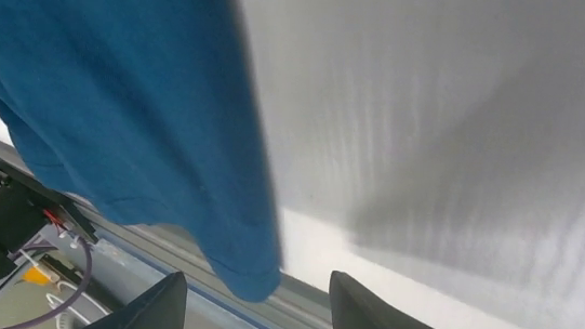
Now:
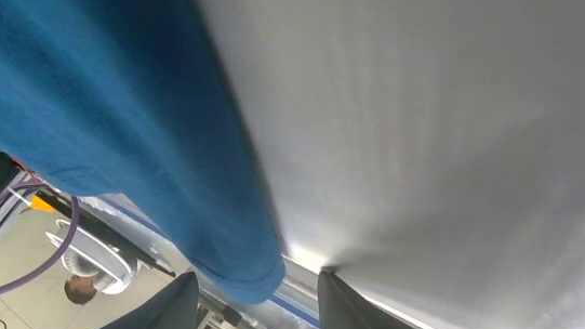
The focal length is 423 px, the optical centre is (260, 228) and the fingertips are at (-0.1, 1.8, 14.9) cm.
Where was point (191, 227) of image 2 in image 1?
[216, 231]
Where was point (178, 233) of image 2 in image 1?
[206, 239]
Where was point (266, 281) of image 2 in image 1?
[267, 277]
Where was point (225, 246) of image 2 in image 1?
[240, 240]
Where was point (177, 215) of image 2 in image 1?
[206, 222]
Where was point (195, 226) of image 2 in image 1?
[218, 229]
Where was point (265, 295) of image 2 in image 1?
[266, 292]
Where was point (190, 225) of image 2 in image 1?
[215, 229]
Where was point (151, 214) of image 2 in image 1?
[185, 230]
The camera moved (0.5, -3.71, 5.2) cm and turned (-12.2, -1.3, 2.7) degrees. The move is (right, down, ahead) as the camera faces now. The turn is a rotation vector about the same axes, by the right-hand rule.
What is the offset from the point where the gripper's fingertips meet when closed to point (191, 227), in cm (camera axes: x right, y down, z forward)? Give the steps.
Same point in image 1: (216, 231)
Lens distortion: small
With the camera's turn undone = (216, 231) rotated by (12.2, 1.3, -2.7) degrees = (223, 142)
Parallax in y = 142 - 227 = -85 px
Pixels from centre = 142 - 228 = -86 px
Depth = (focal length * move down - pixels from centre * move ahead) / parallax = (423 * (-3.71) - (-86) * 5.2) / (-85) = (-1569.33 - (-447.2)) / (-85) = -1122.13 / (-85) = 13.2 cm
Right of the camera = (x - centre x) * depth / focal length = (191 - 260) * 13.2 / 423 = -2.2 cm
Down from the camera = (y - centre y) * depth / focal length = (227 - 228) * 13.2 / 423 = 0.0 cm
Offset = (right, down, depth) - fingertips = (-2.2, 0.0, 13.2) - (-0.1, 1.8, 14.9) = (-2.1, -1.8, -1.7) cm
Between the fingers? no
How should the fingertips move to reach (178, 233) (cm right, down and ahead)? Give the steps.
Same point in image 1: (206, 239)
Lens distortion: small
With the camera's turn undone = (206, 239) rotated by (12.2, 1.3, -2.7) degrees = (213, 150)
Parallax in y = 150 - 233 = -83 px
Pixels from centre = 150 - 228 = -78 px
Depth = (focal length * move down - pixels from centre * move ahead) / parallax = (423 * (-3.71) - (-78) * 5.2) / (-83) = (-1569.33 - (-405.6)) / (-83) = -1163.73 / (-83) = 14.0 cm
Right of the camera = (x - centre x) * depth / focal length = (178 - 260) * 14.0 / 423 = -2.7 cm
Down from the camera = (y - centre y) * depth / focal length = (233 - 228) * 14.0 / 423 = 0.2 cm
Offset = (right, down, depth) - fingertips = (-2.7, 0.2, 14.0) - (-0.1, 1.8, 14.9) = (-2.6, -1.6, -0.9) cm
Between the fingers? maybe
